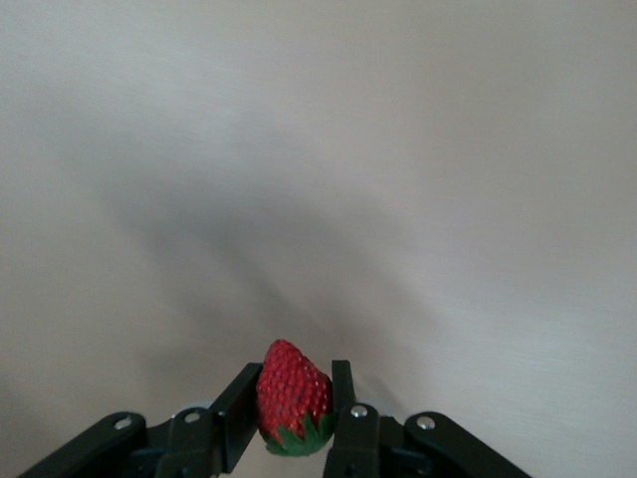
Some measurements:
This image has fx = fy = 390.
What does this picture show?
A black two-fingered gripper holds a red strawberry with green leaves above a plain, pale grey surface.
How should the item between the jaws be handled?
Gently, without squeezing hard.
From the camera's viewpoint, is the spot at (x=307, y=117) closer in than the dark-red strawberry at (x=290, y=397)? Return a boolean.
False
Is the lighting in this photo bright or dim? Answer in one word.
Dim
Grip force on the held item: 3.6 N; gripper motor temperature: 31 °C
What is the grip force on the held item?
3.6 N
